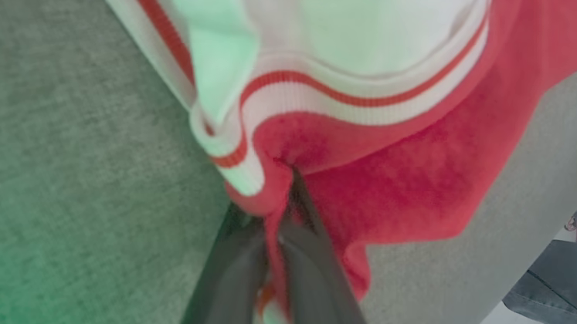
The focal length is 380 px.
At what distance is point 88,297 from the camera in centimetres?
8.8

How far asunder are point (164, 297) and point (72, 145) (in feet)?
0.15

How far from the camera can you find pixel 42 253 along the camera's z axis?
8.1cm

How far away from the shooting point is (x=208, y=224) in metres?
0.10

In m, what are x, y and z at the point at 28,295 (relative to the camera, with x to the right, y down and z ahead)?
(-0.055, 0.028, 0.082)

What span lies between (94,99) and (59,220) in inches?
1.07

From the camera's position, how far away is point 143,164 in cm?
8.7

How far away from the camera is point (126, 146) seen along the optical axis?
84 millimetres

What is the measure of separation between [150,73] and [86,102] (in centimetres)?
1.5

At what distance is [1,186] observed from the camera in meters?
0.07

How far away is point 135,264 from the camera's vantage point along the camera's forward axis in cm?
9.2

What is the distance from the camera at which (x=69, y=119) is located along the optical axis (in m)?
0.08

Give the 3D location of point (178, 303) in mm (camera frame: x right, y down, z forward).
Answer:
(-28, 36, 101)

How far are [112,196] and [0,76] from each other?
3.3 centimetres

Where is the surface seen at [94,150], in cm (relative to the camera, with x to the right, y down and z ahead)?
(-4.2, -0.3, 8.1)

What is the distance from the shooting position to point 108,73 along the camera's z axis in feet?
0.26

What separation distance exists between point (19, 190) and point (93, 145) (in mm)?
16
